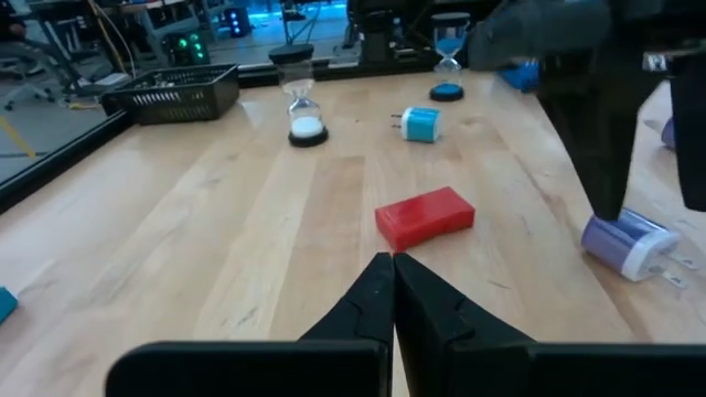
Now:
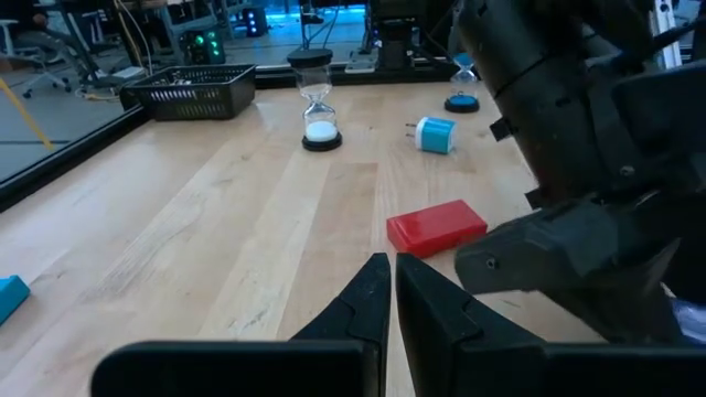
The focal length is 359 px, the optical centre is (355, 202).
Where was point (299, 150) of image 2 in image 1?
[286, 147]
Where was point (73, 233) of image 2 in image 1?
[60, 242]
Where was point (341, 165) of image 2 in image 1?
[328, 160]
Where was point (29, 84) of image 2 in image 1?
[10, 96]
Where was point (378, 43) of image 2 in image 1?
[361, 36]
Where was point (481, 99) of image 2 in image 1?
[465, 87]
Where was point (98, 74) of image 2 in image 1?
[81, 82]
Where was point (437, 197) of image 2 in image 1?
[425, 186]
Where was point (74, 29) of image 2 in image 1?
[53, 37]
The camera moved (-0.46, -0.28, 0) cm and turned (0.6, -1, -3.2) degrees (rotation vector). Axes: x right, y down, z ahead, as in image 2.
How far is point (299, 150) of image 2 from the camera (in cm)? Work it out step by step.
In image 1: (286, 147)
Lens distortion: small
Without the rotation = (286, 147) rotated by (-0.6, 1, 3.2) degrees = (296, 147)
Disparity in x = 296 − 299 = -3 px, too small to triangulate
Depth by eye ≈ 40.0 cm
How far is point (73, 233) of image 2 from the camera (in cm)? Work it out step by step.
In image 1: (60, 242)
Lens distortion: small
Without the rotation = (60, 242) rotated by (-0.6, 1, 3.2) degrees = (68, 229)
Disparity in x = 68 − 73 = -5 px, too small to triangulate
Depth by eye ≈ 29.5 cm
